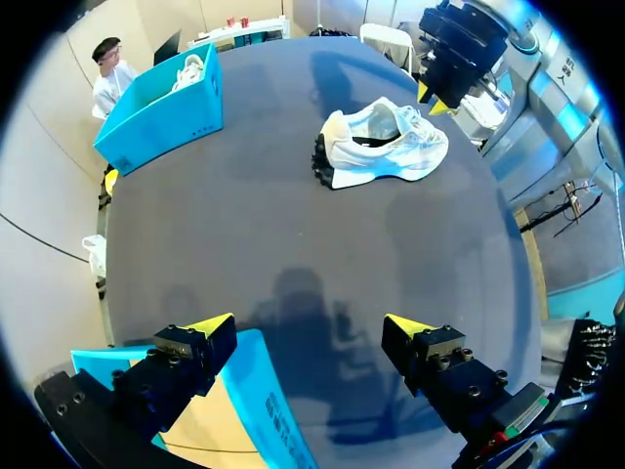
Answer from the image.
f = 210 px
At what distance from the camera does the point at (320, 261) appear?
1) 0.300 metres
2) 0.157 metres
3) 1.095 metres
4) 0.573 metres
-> 1)
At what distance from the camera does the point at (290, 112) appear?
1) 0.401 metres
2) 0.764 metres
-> 1)
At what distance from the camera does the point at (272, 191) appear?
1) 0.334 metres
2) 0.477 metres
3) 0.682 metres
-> 1)
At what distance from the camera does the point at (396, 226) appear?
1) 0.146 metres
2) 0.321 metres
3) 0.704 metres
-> 2)
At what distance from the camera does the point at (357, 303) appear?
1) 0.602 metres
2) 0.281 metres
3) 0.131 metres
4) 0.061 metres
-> 2)
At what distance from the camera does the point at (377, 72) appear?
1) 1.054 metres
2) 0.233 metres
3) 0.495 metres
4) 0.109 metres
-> 3)
